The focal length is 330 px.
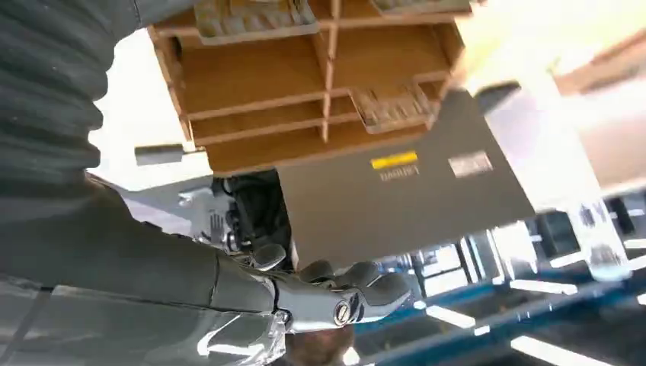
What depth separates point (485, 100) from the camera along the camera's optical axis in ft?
2.11

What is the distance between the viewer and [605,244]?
629 mm

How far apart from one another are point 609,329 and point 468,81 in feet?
14.58

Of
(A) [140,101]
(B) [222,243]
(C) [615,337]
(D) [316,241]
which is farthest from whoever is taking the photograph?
(C) [615,337]

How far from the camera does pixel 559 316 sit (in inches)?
159.90

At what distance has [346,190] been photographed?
0.48m

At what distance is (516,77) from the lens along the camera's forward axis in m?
0.60

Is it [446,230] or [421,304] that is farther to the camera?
[421,304]

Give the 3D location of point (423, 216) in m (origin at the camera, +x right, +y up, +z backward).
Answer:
(0.141, -0.043, -0.467)

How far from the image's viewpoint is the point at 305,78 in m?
0.24

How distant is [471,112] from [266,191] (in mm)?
703

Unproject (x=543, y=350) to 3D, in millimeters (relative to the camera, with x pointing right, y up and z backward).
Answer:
(2182, -1633, -3234)

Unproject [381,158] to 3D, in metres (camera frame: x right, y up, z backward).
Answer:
(0.088, 0.041, -0.504)

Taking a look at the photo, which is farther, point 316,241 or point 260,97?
point 316,241

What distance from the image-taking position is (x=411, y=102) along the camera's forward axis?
0.777 feet

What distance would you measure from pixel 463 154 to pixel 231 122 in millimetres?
387

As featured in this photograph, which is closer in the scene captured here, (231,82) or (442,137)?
(231,82)

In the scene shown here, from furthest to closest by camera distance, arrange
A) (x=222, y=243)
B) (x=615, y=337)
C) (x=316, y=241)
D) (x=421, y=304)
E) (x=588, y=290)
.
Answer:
(x=421, y=304)
(x=588, y=290)
(x=615, y=337)
(x=222, y=243)
(x=316, y=241)

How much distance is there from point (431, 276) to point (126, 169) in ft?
19.06

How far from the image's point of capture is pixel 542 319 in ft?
13.37

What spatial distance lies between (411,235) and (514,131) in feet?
1.42

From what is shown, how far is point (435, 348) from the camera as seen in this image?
3.97m

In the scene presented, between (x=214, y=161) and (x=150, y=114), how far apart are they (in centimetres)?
18.3
